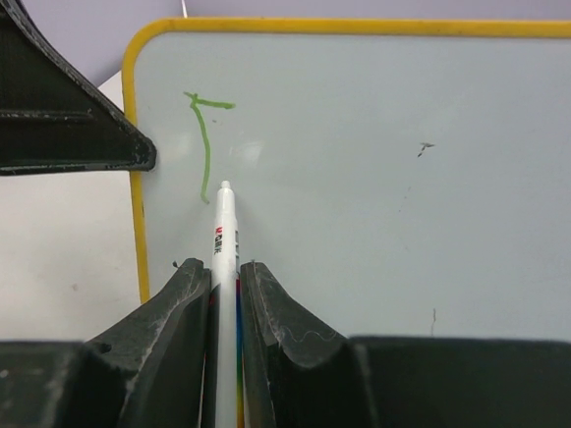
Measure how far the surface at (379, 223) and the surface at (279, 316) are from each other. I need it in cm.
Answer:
Roughly 12.7 centimeters in a straight line.
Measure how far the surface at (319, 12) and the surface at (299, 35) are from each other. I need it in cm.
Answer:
Roughly 49.3 centimeters in a straight line.
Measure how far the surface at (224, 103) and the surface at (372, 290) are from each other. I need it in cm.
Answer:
Roughly 11.7 centimeters in a straight line.
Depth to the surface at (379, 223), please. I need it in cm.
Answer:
About 20.8 centimeters.
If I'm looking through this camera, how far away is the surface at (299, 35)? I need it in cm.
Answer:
I'd estimate 18.1 centimeters.
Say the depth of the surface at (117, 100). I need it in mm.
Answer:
584 millimeters or so.
